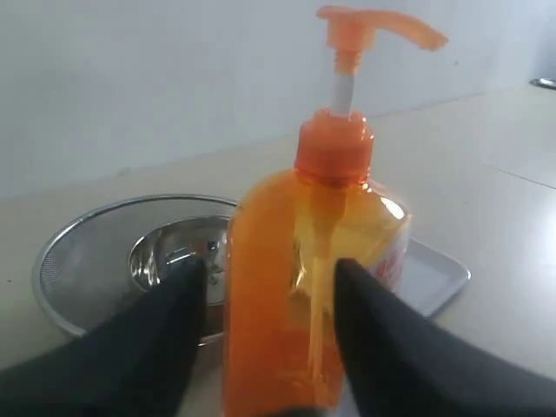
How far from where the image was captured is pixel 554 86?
1600 mm

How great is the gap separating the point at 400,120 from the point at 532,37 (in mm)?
774

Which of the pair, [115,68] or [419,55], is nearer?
[115,68]

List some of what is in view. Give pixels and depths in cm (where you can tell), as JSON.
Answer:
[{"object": "bottle", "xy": [295, 287]}, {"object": "bowl", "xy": [113, 251], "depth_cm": 40.7}]

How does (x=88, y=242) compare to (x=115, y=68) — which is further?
(x=115, y=68)

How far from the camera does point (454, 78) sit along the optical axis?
122.9cm

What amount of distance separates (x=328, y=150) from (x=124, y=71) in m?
0.518

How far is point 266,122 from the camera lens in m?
0.829

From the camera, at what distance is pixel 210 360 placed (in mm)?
348

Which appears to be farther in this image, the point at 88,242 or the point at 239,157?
the point at 239,157

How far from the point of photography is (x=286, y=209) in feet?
0.638

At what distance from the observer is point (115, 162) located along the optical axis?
0.662 m

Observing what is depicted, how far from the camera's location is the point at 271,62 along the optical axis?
0.780 m

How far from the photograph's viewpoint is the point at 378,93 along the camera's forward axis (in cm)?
102.6

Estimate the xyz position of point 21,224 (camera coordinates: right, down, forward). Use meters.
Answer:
(-0.311, 0.043, 0.526)

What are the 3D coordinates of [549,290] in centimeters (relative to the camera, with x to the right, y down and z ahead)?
(29.5, 10.9, 46.6)

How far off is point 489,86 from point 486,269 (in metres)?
1.083

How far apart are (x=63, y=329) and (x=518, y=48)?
5.159ft
